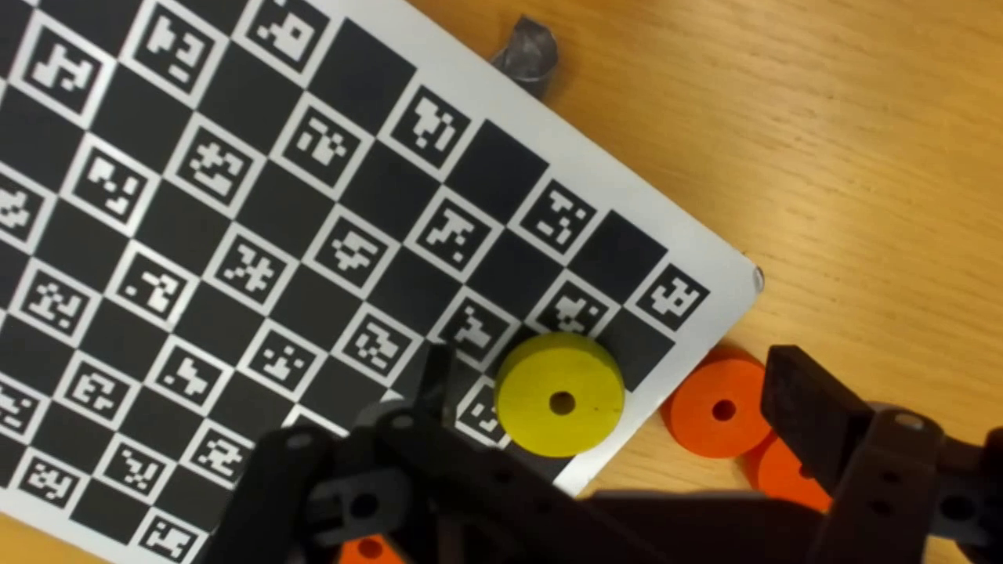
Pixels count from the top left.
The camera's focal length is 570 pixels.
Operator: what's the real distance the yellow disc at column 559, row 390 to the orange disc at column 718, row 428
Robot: About 6.0 cm apart.
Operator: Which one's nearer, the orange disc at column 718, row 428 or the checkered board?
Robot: The closer one is the checkered board.
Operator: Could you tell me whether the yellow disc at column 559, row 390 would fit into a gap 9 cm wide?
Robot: Yes
